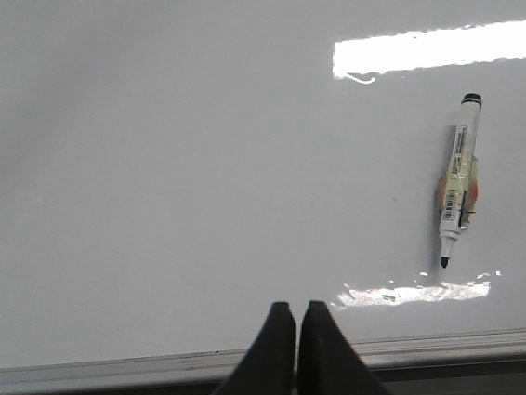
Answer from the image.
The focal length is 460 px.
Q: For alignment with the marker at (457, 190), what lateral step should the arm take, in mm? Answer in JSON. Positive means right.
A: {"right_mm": 121}
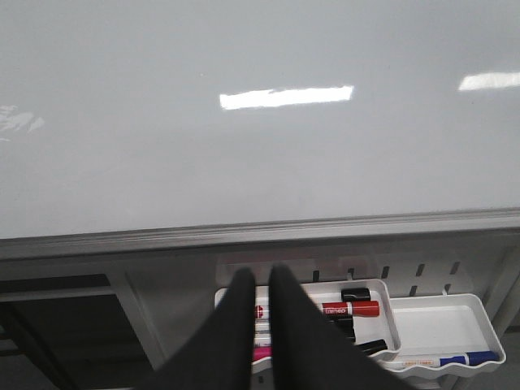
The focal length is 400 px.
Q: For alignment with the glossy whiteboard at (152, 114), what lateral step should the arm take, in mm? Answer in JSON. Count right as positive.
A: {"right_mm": -91}
